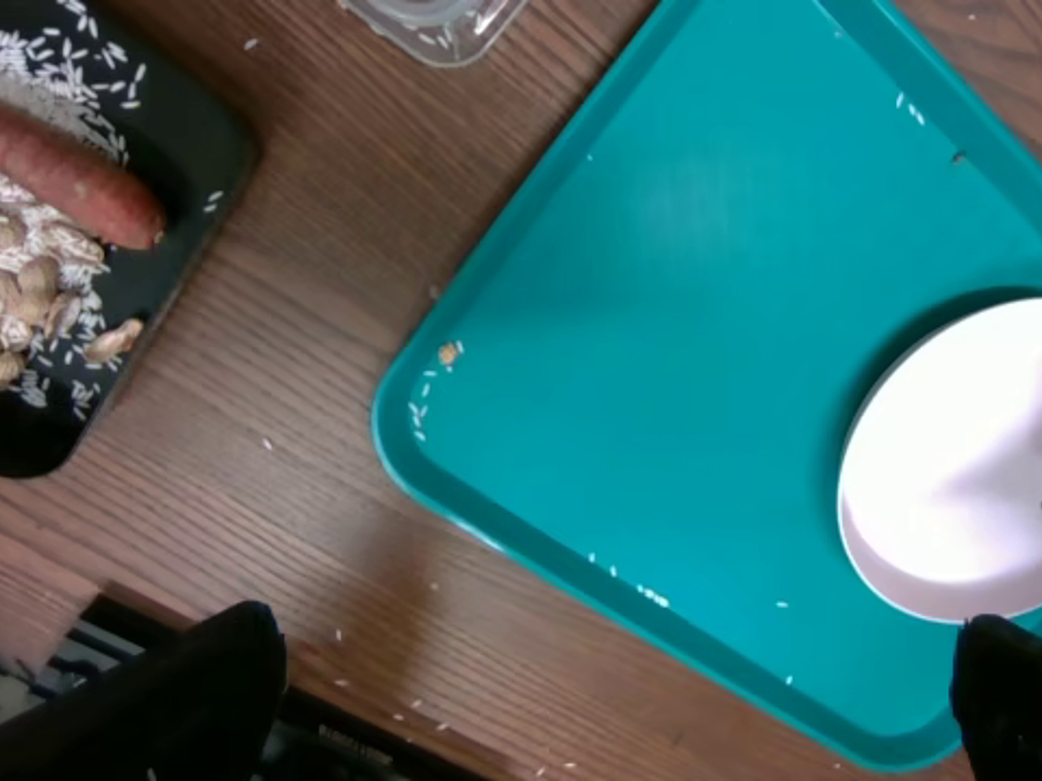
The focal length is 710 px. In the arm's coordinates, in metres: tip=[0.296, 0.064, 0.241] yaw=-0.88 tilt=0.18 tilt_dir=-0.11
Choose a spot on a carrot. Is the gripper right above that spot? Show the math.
Carrot: at (61, 170)
Where the gripper would land: (552, 293)
Gap right in the image ≈ -0.181 m
Gap up in the image ≈ 0.056 m
Image right, in the arm's axes = (cos(yaw), sin(yaw)) = (cos(-0.88), sin(-0.88)) = (0.637, -0.771)
Image up, in the arm's axes = (-sin(yaw), cos(yaw)) = (0.771, 0.637)
Move = gap right × image right + gap up × image up = -0.181 × (0.637, -0.771) + 0.056 × (0.771, 0.637) = (-0.072, 0.175) m
Target = tip + move = (0.296, 0.064) + (-0.072, 0.175) = (0.224, 0.239) m
Length of the move = √((-0.072)² + 0.175²) = 0.189 m
Lined up (within 0.02 m)? 0.189 ≥ 0.02, so no
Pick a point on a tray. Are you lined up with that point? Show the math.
Tray: at (784, 205)
Where the gripper would land: (552, 293)
Gap right in the image ≈ 0.108 m
Gap up in the image ≈ 0.041 m
Image right, in the arm's axes = (cos(yaw), sin(yaw)) = (cos(-0.88), sin(-0.88)) = (0.637, -0.771)
Image up, in the arm's axes = (-sin(yaw), cos(yaw)) = (0.771, 0.637)
Move = gap right × image right + gap up × image up = 0.108 × (0.637, -0.771) + 0.041 × (0.771, 0.637) = (0.100, -0.057) m
Target = tip + move = (0.296, 0.064) + (0.100, -0.057) = (0.396, 0.007) m
Length of the move = √(0.100² + (-0.057)²) = 0.115 m
Lined up (within 0.02 m)? 0.115 ≥ 0.02, so no
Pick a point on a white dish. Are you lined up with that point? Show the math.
White dish: at (1021, 408)
Where the gripper would land: (552, 293)
Gap right in the image ≈ 0.248 m
Gap up in the image ≈ -0.065 m
Image right, in the arm's axes = (cos(yaw), sin(yaw)) = (cos(-0.88), sin(-0.88)) = (0.637, -0.771)
Image up, in the arm's axes = (-sin(yaw), cos(yaw)) = (0.771, 0.637)
Move = gap right × image right + gap up × image up = 0.248 × (0.637, -0.771) + (-0.065) × (0.771, 0.637) = (0.108, -0.233) m
Target = tip + move = (0.296, 0.064) + (0.108, -0.233) = (0.404, -0.169) m
Length of the move = √(0.108² + (-0.233)²) = 0.257 m
Lined up (within 0.02 m)? 0.257 ≥ 0.02, so no
